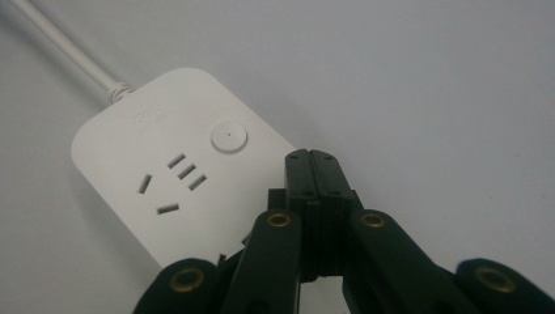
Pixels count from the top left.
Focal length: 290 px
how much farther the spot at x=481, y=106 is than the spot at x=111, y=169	7.4 centimeters
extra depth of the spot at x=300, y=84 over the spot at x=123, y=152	6.4 centimeters
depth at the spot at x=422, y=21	21.5 centimeters
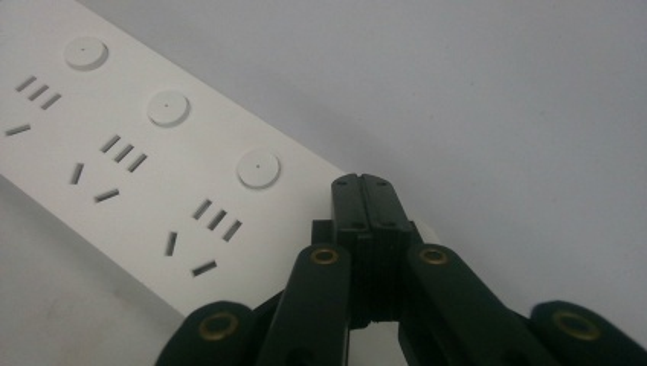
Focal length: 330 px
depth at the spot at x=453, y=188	15.2 centimeters
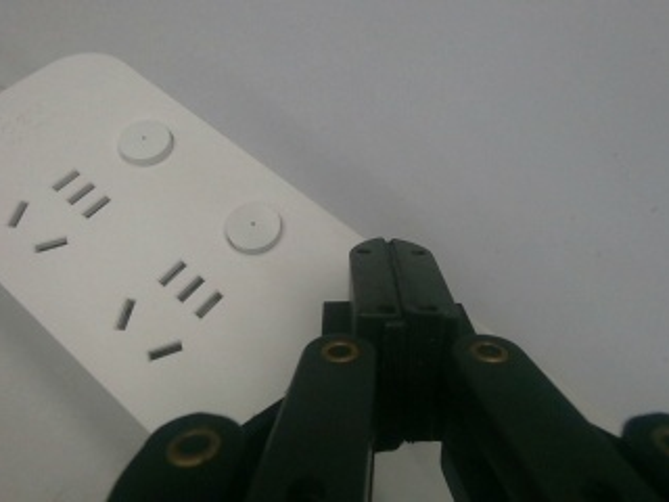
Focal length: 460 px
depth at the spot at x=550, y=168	17.2 centimeters
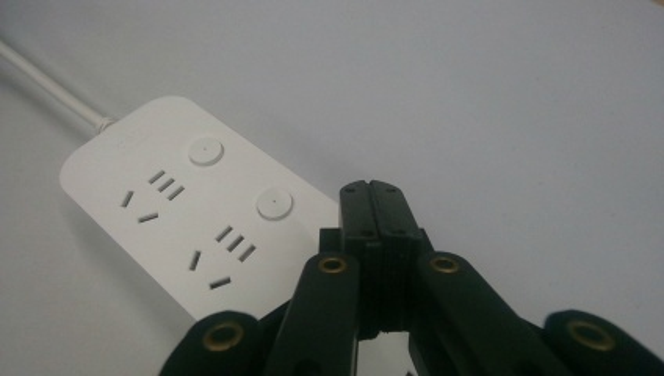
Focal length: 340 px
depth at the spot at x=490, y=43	25.1 centimeters
